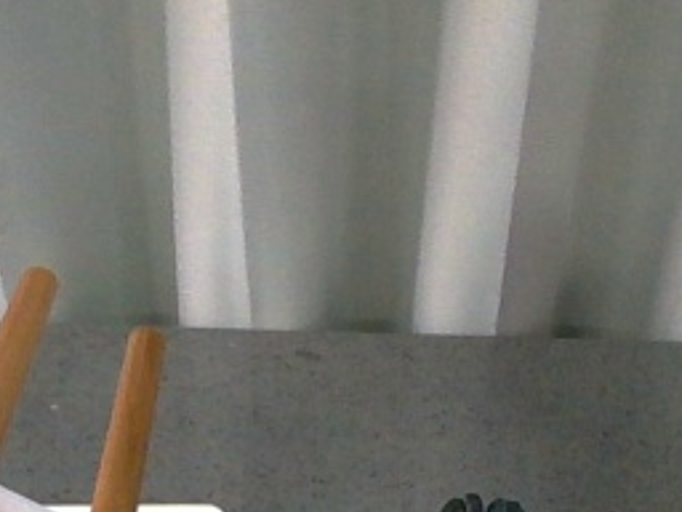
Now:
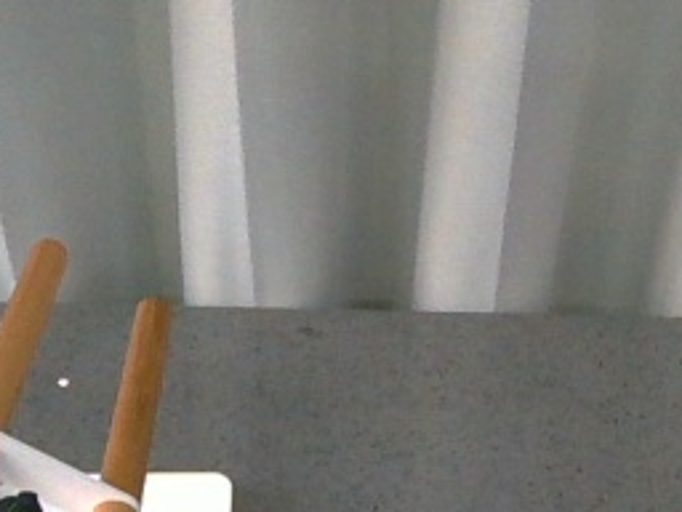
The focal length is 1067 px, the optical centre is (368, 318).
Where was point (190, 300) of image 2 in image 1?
[185, 320]
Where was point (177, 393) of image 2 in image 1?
[170, 419]
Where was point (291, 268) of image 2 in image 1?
[289, 287]
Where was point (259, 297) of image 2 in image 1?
[256, 318]
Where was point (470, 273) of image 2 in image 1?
[472, 295]
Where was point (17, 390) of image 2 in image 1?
[3, 428]
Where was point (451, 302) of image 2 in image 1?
[452, 325]
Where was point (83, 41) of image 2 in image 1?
[78, 57]
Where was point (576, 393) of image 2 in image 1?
[580, 421]
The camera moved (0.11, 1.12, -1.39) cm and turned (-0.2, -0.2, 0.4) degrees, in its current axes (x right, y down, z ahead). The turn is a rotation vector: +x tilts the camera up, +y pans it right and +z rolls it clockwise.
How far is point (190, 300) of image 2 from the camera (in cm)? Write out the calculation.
Same point in image 1: (185, 320)
Lens distortion: small
Without the rotation = (185, 320) rotated by (0.2, 0.2, -0.4) degrees = (189, 318)
Parallax in y = 318 - 300 = 18 px
Pixels from centre = 318 - 318 = 0 px
Depth = (focal length · move down - pixels from centre · move ahead) / parallax = (1067 · 1.12 - 0 · (-1.39)) / 18 = (1195.04 - 0) / 18 = 1195.04 / 18 = 66.4 cm
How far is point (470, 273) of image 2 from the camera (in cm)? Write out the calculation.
Same point in image 1: (472, 295)
Lens distortion: small
Without the rotation = (472, 295) rotated by (0.2, 0.2, -0.4) degrees = (476, 291)
Parallax in y = 291 - 273 = 18 px
Pixels from centre = 291 - 318 = -27 px
Depth = (focal length · move down - pixels from centre · move ahead) / parallax = (1067 · 1.12 - (-27) · (-1.39)) / 18 = (1195.04 - 37.53) / 18 = 1157.51 / 18 = 64.3 cm
